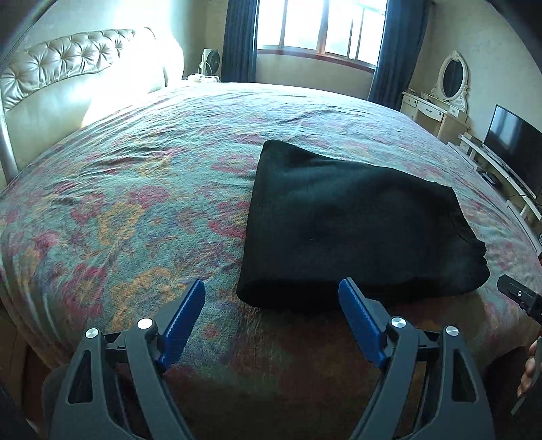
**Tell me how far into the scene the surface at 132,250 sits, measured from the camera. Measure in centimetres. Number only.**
18.3

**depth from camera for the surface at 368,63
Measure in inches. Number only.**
86.9

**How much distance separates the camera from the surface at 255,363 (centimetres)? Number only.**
12.5

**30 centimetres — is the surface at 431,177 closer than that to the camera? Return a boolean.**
False

